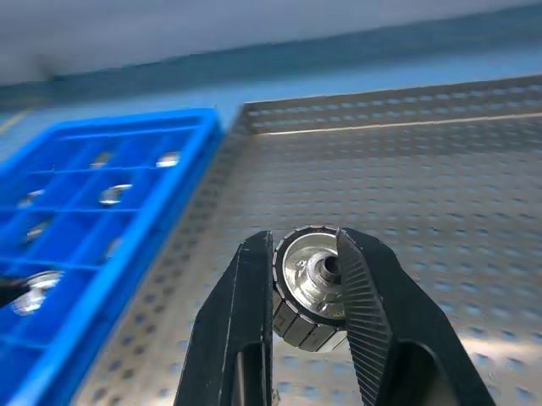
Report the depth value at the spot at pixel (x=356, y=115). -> 38.9 centimetres
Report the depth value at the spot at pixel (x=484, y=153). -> 31.2 centimetres
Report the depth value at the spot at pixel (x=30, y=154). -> 39.3 centimetres
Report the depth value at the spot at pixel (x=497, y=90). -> 33.8 centimetres
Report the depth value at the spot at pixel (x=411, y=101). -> 36.7 centimetres
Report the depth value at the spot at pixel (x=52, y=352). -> 20.4 centimetres
